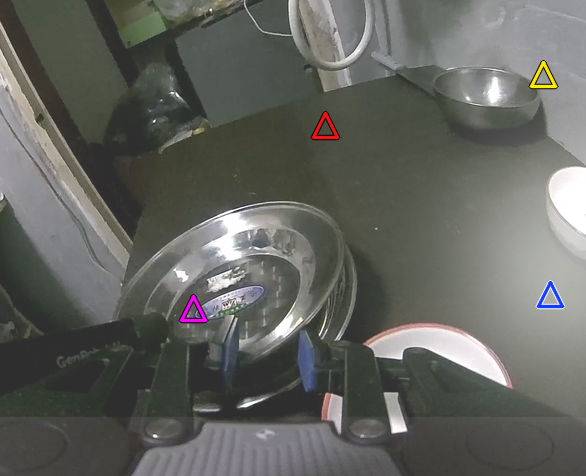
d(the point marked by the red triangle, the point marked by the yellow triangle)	27.6 centimetres
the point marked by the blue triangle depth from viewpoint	18.2 centimetres
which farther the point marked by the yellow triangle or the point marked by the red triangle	The point marked by the red triangle
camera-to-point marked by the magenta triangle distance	21.2 centimetres
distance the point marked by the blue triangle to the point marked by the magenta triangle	23.5 centimetres
